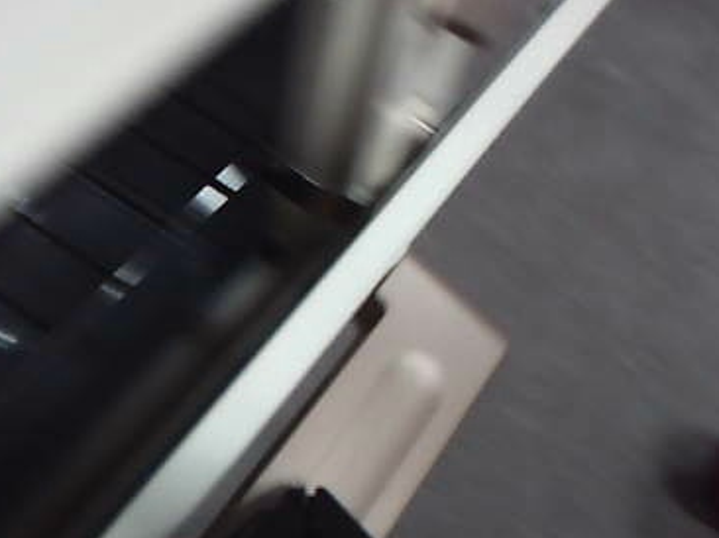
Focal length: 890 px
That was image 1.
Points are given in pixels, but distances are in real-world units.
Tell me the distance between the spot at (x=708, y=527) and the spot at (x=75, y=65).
29.2cm
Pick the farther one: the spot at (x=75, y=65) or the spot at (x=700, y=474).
the spot at (x=700, y=474)
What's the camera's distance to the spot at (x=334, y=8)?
20.3cm
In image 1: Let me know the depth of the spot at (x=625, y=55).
47.8cm
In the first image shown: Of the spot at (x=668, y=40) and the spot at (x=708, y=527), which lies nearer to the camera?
the spot at (x=708, y=527)
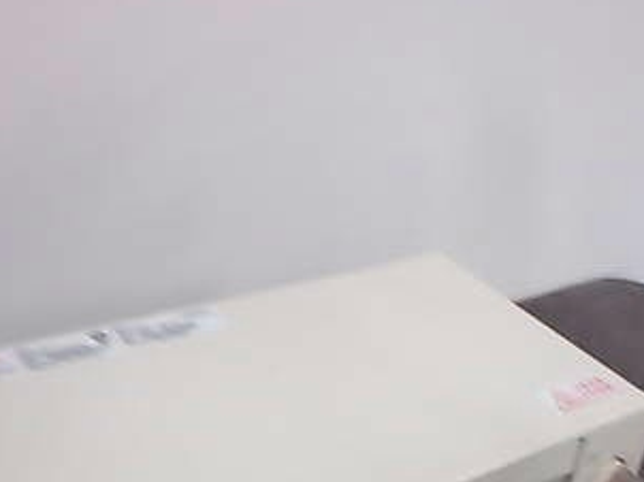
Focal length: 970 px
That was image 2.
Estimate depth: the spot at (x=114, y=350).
53.6cm
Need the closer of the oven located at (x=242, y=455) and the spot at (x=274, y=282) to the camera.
the oven located at (x=242, y=455)
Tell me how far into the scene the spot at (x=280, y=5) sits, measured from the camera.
75.6cm
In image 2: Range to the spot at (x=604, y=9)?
96.3cm
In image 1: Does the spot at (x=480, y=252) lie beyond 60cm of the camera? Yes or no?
no
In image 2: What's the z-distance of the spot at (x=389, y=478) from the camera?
45.5cm
